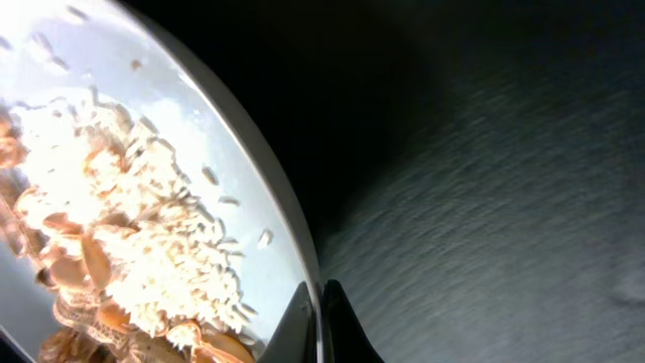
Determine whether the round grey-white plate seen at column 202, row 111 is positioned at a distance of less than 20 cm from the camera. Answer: Yes.
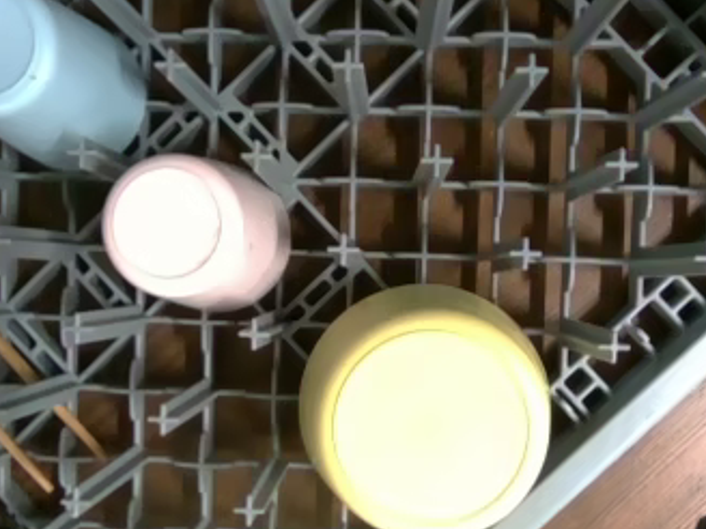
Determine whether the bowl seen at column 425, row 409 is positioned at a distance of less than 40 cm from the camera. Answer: Yes.
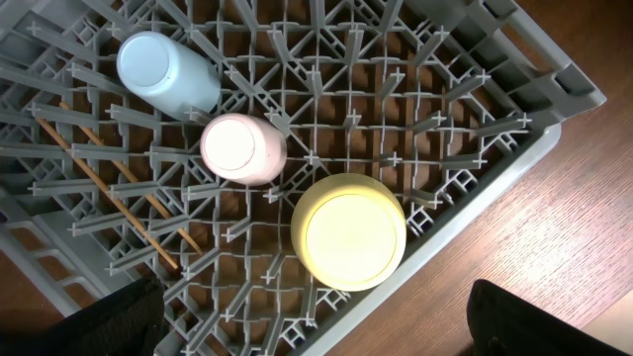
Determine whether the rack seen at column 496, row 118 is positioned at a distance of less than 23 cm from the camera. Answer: No.
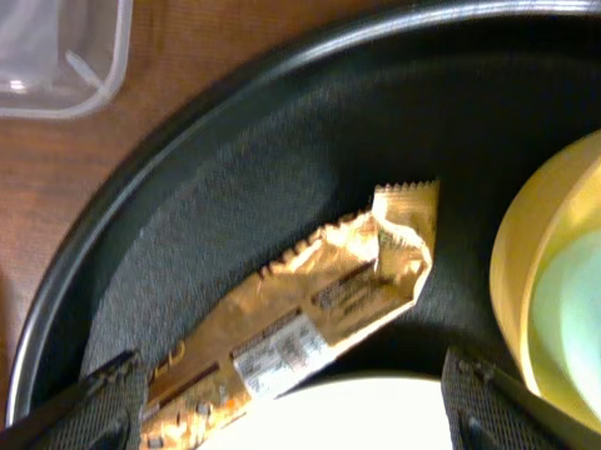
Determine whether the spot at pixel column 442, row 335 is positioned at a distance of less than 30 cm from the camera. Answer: Yes.
